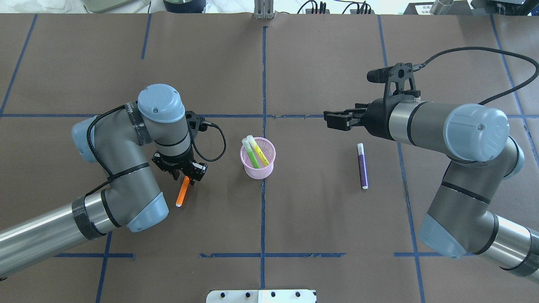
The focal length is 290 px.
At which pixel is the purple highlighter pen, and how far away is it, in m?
(363, 168), 0.833 m
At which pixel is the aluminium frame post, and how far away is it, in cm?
(264, 9), 99.2 cm
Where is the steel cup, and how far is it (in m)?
(439, 7), 1.075 m
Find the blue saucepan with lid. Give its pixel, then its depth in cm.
(173, 6), 110.3 cm
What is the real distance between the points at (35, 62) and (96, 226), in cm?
77.1
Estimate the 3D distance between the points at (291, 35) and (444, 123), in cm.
71.7
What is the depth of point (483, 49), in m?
0.972
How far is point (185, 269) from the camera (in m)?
0.740
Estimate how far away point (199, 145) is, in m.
0.861
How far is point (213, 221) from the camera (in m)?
0.787
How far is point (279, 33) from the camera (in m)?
1.013
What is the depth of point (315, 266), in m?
0.748
